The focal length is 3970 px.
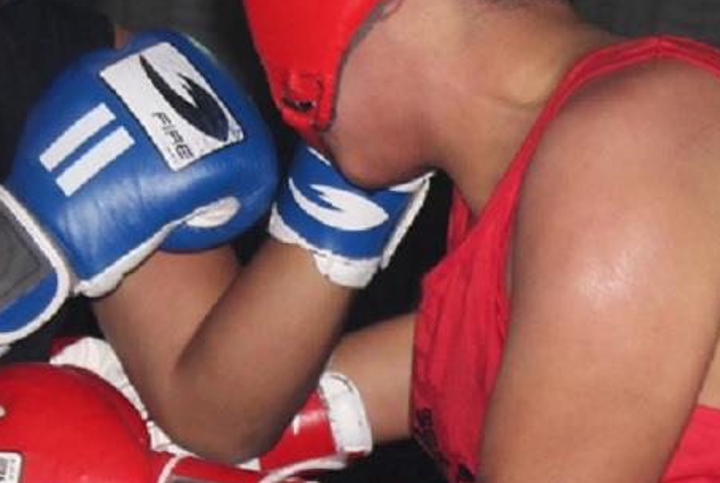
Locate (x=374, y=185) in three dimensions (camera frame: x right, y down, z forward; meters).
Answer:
(0.01, -0.06, 4.02)

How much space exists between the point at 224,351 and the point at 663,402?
1.23 metres

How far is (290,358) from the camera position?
445 cm

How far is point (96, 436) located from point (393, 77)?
0.48 metres

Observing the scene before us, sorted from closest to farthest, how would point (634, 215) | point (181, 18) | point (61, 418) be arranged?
1. point (634, 215)
2. point (61, 418)
3. point (181, 18)

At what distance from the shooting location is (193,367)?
179 inches

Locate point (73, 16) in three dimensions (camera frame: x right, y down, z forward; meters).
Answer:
(-0.34, -0.27, 4.77)

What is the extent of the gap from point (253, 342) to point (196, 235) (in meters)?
0.15

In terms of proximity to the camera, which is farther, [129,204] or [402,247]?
[402,247]

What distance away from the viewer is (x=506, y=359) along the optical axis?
3393 mm

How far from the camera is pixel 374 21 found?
3.70 meters

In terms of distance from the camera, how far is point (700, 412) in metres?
3.49

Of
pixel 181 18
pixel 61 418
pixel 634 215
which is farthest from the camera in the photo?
pixel 181 18

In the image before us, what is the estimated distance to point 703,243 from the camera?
3.31m

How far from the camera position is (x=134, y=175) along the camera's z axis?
4.23m

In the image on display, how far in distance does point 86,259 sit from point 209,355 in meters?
0.36

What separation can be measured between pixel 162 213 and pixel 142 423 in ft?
0.84

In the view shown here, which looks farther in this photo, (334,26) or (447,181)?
(447,181)

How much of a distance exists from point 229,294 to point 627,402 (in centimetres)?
128

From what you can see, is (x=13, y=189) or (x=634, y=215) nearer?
(x=634, y=215)

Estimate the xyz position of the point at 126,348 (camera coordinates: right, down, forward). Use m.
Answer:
(-0.28, 0.13, 4.71)

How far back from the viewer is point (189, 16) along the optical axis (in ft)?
21.7

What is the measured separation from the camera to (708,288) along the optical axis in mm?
3304
